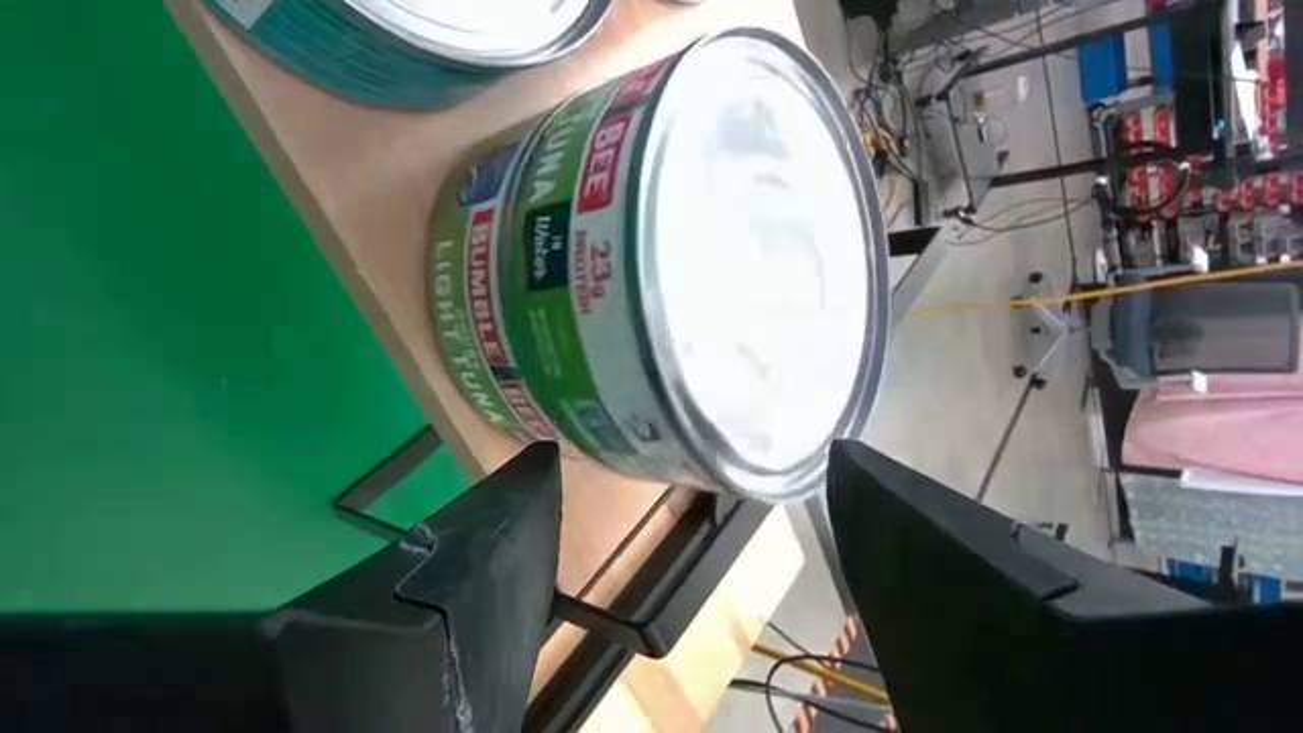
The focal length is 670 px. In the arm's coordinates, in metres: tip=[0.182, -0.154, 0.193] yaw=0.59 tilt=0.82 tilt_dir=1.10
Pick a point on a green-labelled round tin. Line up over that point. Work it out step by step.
Green-labelled round tin: pixel (672, 275)
Where the gripper would land: (712, 474)
Gap right in the picture ≈ -0.010 m
Gap up in the picture ≈ 0.032 m
Picture right, in the arm's axes = (cos(yaw), sin(yaw)) = (cos(0.59), sin(0.59)) = (0.831, 0.556)
Picture up, in the arm's axes = (-sin(yaw), cos(yaw)) = (-0.556, 0.831)
Move = gap right × picture right + gap up × picture up = -0.010 × (0.831, 0.556) + 0.032 × (-0.556, 0.831) = (-0.026, 0.021) m
Target = tip + move = (0.182, -0.154) + (-0.026, 0.021) = (0.156, -0.133) m
Length of the move = √((-0.026)² + 0.021²) = 0.033 m
Already lined up (within 0.02 m)? 0.033 ≥ 0.02, so no
